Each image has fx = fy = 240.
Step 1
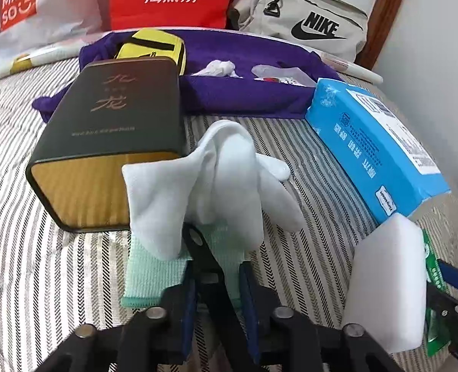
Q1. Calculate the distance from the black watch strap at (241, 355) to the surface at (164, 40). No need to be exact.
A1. about 30 cm

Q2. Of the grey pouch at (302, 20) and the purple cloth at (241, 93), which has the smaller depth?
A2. the purple cloth

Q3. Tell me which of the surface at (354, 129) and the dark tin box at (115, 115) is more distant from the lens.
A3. the surface at (354, 129)

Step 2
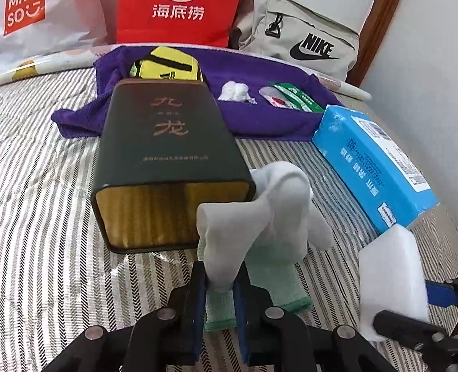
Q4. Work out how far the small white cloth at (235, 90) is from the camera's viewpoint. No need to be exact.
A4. about 27 cm

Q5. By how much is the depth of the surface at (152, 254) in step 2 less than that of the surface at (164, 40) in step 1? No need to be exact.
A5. 9 cm

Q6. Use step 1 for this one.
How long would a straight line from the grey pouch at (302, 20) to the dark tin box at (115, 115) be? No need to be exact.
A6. about 47 cm

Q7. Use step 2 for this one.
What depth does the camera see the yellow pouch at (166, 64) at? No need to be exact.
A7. about 24 cm

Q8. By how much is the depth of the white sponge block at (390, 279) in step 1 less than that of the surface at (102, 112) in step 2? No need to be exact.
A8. 8 cm

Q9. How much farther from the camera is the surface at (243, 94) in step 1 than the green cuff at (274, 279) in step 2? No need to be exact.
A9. 8 cm

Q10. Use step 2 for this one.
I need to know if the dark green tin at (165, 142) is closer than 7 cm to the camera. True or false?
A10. false

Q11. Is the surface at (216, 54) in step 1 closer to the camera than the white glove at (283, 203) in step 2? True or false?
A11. false

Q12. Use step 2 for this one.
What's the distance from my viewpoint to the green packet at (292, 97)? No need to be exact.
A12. about 33 cm

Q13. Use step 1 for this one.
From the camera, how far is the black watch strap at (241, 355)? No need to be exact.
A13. about 9 cm

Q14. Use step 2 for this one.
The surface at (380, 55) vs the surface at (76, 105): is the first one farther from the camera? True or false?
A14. true

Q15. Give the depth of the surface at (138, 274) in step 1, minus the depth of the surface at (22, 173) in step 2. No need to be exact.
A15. -4 cm

